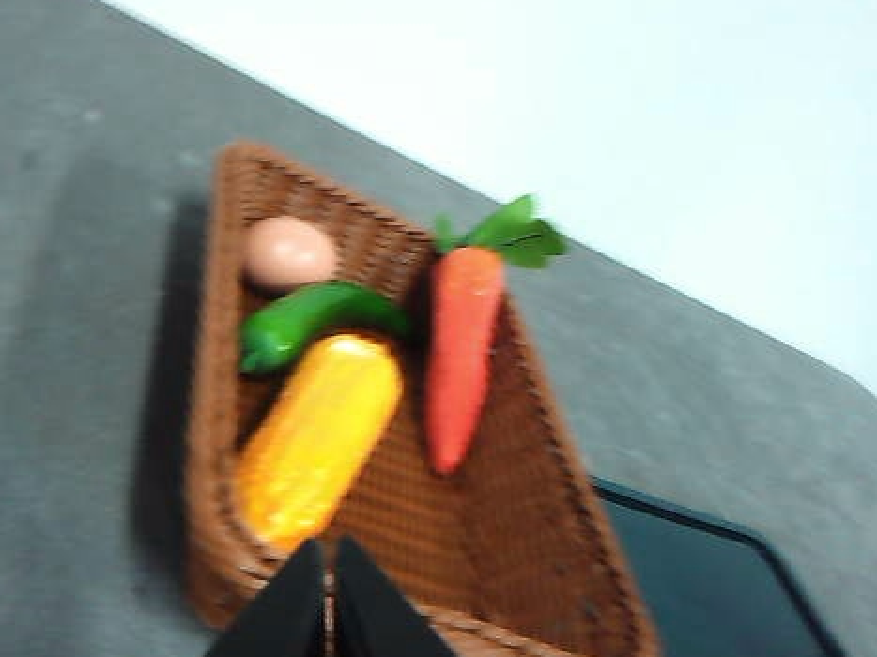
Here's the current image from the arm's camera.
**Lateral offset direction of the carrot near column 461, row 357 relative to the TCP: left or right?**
Right for the carrot near column 461, row 357.

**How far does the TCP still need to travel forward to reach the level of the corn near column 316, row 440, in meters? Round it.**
Looks like 0.19 m.

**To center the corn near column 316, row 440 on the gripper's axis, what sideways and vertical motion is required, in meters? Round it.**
Shift 0.01 m left and 0.07 m down.

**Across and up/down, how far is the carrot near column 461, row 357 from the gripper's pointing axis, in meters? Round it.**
It's 0.07 m right and 0.09 m down.

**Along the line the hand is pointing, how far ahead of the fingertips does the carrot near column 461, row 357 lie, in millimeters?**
Around 319 mm to go.

